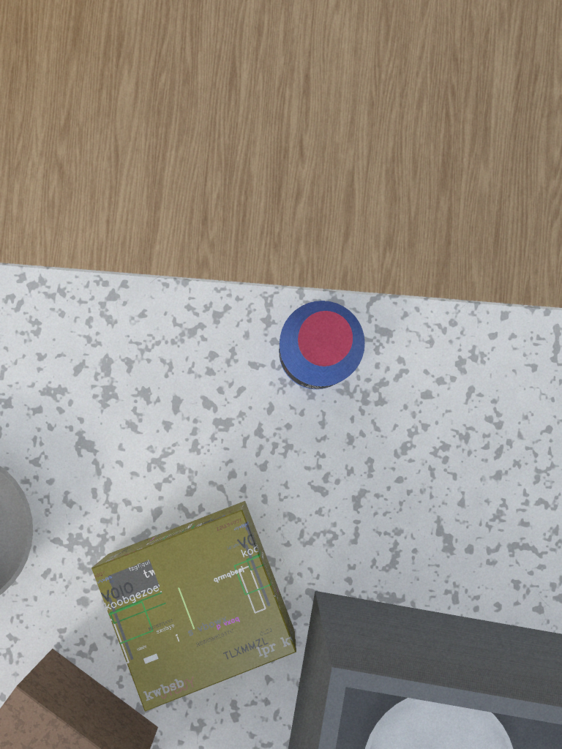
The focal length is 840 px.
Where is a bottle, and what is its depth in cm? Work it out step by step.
Pixel: (320, 344)
Opposite edges: (321, 300), (321, 388)
Apparent size = 388 - 300 = 88 px
Actual size ≈ 5.2 cm
Depth = focal length * actual size / apparent size = 840 * 5.2 / 88 = 49.6 cm
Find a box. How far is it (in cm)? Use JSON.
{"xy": [195, 606], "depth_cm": 50.9}
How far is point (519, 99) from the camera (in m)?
1.227
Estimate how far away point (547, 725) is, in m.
0.556
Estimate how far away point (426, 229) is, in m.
1.217
